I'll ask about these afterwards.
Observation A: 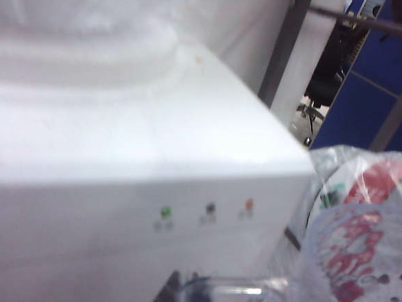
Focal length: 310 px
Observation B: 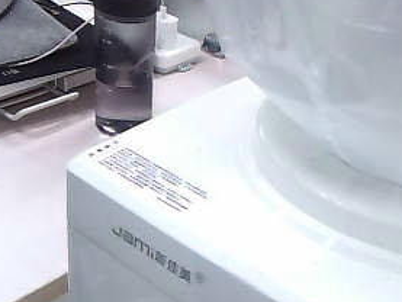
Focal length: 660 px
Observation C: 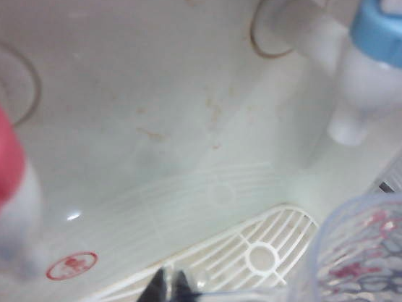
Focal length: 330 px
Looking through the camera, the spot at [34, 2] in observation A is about 15 cm away.
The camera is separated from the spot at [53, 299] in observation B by 60 cm.
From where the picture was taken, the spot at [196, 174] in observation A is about 15 cm away.
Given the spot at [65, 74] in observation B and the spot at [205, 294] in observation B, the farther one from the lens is the spot at [65, 74] in observation B.
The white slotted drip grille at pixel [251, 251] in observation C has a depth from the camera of 24 cm.
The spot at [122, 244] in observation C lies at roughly 18 cm from the camera.
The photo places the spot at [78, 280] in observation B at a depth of 42 cm.
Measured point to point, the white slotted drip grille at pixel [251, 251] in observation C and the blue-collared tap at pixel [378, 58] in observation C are 19 cm apart.
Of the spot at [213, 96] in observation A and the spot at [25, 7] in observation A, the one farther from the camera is the spot at [213, 96] in observation A.
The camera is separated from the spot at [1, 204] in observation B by 69 cm.
